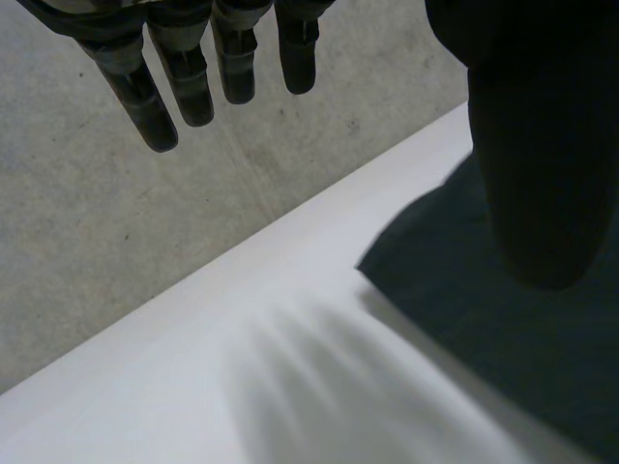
Assess if the point at 214,156 is at a larger distance from the camera than the point at 427,69.
=> No
whats closer to the camera the point at 53,264 or the point at 245,240
=> point at 53,264
Could you estimate how far the point at 145,268 is from the camera? (in cm) Leave out the unit.
=> 57.9
Give the depth of the point at 140,251 relative to the camera. (in cm) Leave out the unit.
=> 57.2
